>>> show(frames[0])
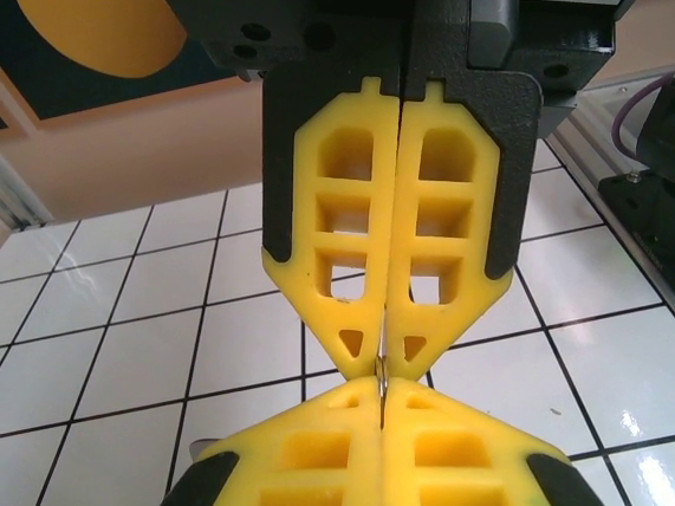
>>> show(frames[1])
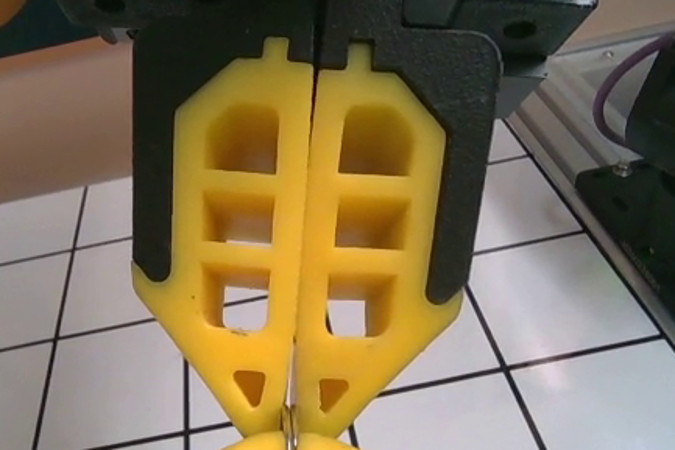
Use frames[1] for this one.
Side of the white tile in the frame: right.
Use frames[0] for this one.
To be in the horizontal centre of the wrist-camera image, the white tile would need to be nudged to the left.
